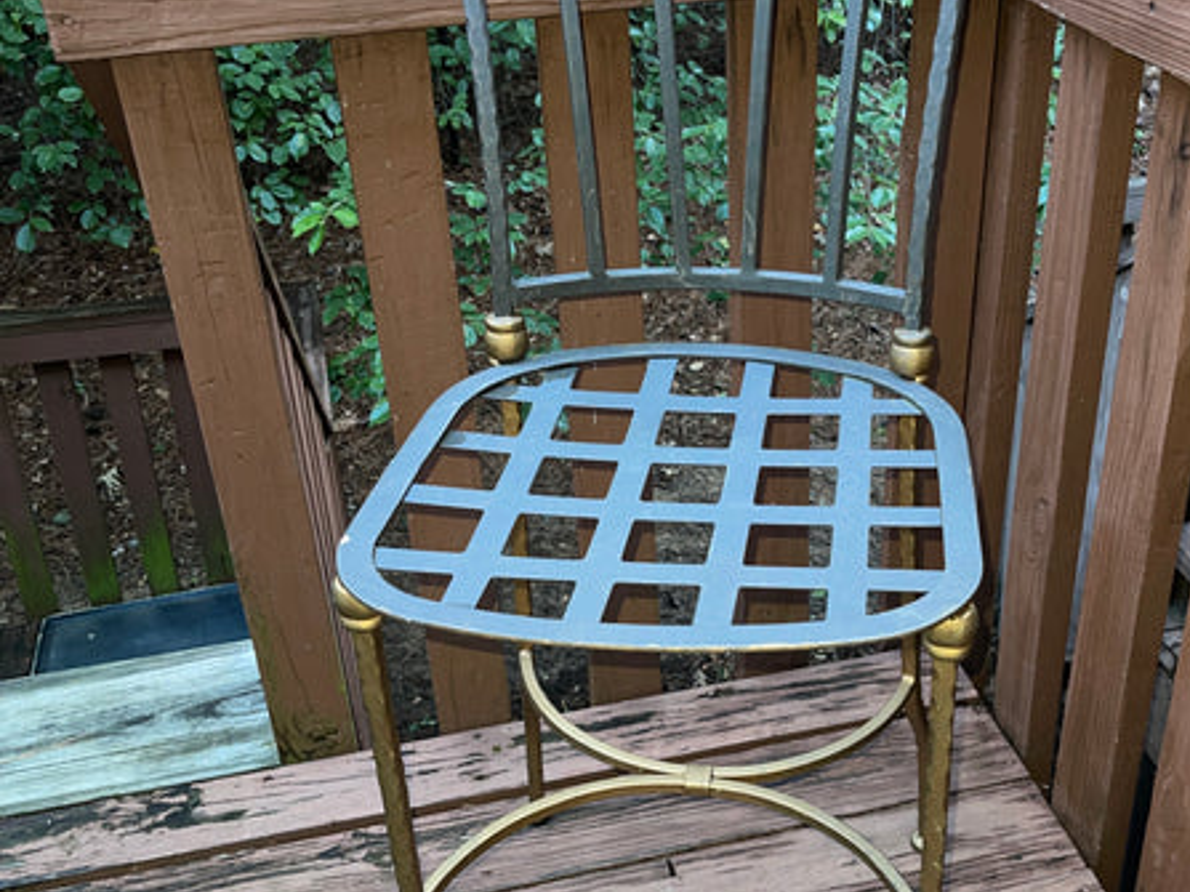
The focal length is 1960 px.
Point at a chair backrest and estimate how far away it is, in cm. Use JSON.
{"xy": [762, 54], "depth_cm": 174.5}
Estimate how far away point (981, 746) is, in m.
2.074
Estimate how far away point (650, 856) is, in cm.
193.6
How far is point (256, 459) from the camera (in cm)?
190.0
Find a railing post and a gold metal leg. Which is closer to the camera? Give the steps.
Railing post: pixel (238, 392), depth ≈ 186.6 cm
Gold metal leg: pixel (933, 877), depth ≈ 152.7 cm
Compare the depths: 152.7 < 186.6
Closer: gold metal leg
